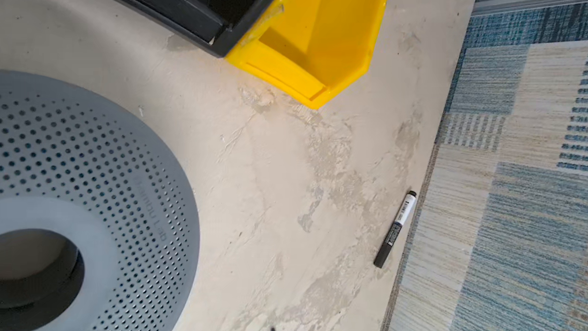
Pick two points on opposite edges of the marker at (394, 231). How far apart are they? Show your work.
True size: about 14.7 cm
Opposite edges: (377, 267), (414, 192)
Apparent size = sqrt((414 - 377)^2 + (267 - 192)^2) = 84 px
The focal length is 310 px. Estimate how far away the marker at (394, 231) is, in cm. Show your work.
Distance = focal length * true size / apparent size = 310 * 14.7 / 84 = 54.2 cm
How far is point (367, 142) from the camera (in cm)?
46.6
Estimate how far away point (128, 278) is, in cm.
19.8
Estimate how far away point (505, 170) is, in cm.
58.2
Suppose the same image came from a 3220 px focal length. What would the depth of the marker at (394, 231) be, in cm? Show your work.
Distance = focal length * true size / apparent size = 3220 * 14.7 / 84 = 563.5 cm
